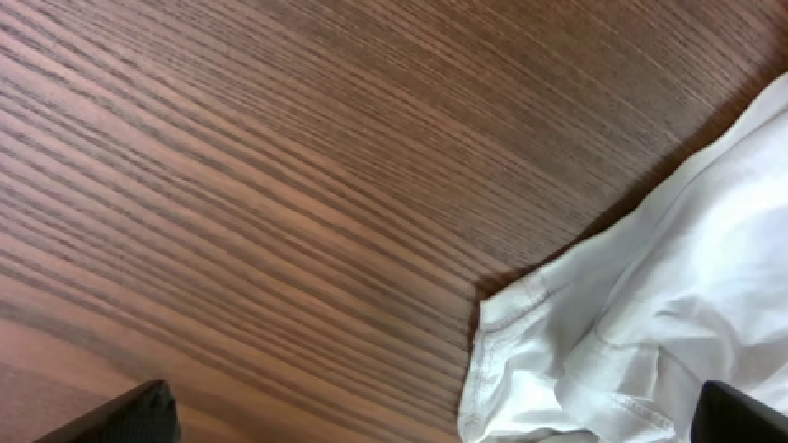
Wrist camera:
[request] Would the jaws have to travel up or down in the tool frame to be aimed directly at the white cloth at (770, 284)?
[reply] down
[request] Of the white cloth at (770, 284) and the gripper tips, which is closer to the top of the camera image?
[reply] the white cloth at (770, 284)
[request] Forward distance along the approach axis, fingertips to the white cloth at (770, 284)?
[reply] 11.1 cm
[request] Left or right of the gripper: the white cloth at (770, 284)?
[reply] right
